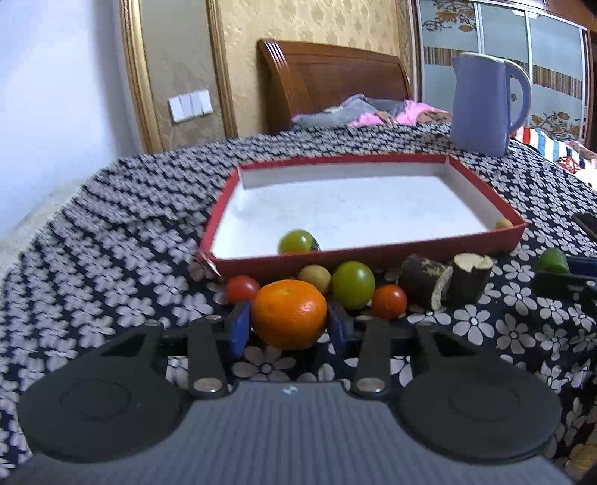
### how far away is pixel [179, 126] from the camera in this shot
[cm]
90.9 cm, roughly.

### Need to know the nearer one: pixel [473, 225] or pixel [66, 127].
Pixel [473, 225], by the look of it.

### Depth comparison between pixel [269, 297] and pixel [264, 23]: which is farther?
Pixel [264, 23] lies farther out.

### Estimate depth: pixel [216, 265]. [cm]
About 21.6 cm from the camera.

### Tell me the distance between pixel [66, 127] and pixel [269, 297]. [cm]
Close to 97.3 cm.

### Estimate depth: pixel [485, 40]. [cm]
About 197.7 cm from the camera.

